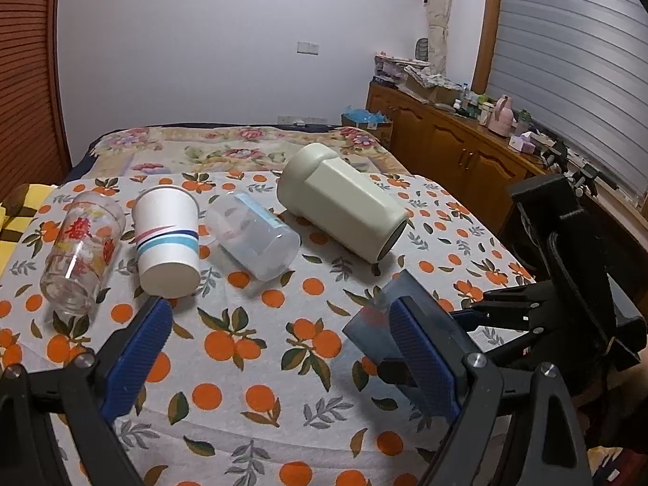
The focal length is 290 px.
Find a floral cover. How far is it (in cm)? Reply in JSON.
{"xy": [237, 146], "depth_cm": 121.9}
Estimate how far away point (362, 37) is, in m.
1.964
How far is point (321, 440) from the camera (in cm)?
15.3
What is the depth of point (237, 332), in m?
0.220
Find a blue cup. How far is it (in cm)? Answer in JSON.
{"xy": [374, 321], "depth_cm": 18.7}
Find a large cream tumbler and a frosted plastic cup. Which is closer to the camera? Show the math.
Large cream tumbler: at (341, 208), depth ≈ 28.8 cm
Frosted plastic cup: at (251, 241), depth ≈ 25.1 cm
Comparison: 25.1 < 28.8
Closer: frosted plastic cup
